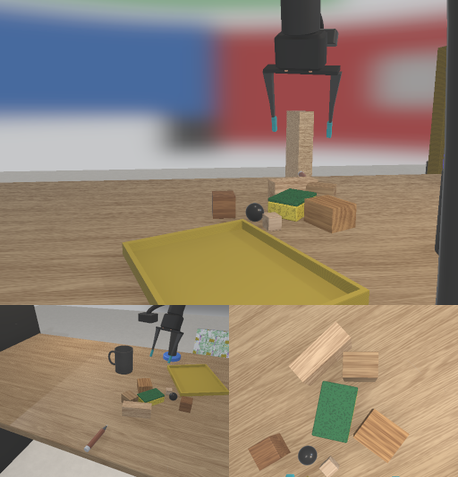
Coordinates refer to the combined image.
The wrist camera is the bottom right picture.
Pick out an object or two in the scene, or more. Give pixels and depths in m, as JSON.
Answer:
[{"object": "block", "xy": [380, 435], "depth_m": 0.242}, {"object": "cube", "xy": [269, 451], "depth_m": 0.252}, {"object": "ball", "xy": [307, 455], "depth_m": 0.255}, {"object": "sponge", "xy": [335, 411], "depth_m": 0.258}]

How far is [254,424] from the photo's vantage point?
0.299 m

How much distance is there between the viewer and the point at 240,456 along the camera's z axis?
294 mm

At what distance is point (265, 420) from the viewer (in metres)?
0.298

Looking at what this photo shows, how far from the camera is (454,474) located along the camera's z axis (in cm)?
26.3

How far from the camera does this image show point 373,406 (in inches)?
11.26

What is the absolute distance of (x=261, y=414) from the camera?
0.300 metres

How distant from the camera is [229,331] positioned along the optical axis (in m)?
0.322

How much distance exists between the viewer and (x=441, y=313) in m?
0.295
